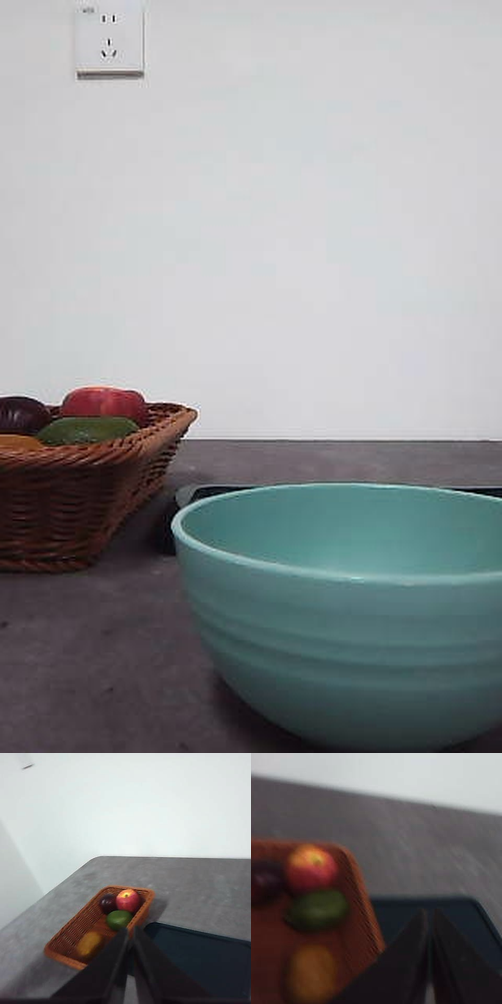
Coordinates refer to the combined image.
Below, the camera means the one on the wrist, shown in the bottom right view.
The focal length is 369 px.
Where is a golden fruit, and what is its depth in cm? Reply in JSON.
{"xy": [311, 975], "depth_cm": 41.1}
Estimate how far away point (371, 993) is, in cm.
7.6
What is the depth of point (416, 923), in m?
0.111
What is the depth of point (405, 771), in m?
0.919
